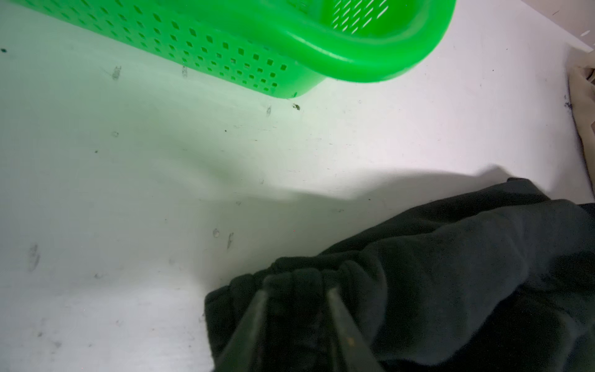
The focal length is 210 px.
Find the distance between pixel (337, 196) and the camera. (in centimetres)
Pixel (337, 196) sits about 17.1 centimetres away.
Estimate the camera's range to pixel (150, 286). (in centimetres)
That's 12.3 centimetres.
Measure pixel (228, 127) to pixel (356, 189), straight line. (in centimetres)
Estimated: 11.2 centimetres.
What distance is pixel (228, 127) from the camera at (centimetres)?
I'd estimate 15.0 centimetres.
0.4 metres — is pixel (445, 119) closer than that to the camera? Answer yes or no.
Yes
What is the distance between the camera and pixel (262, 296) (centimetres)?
Around 7.7 centimetres.
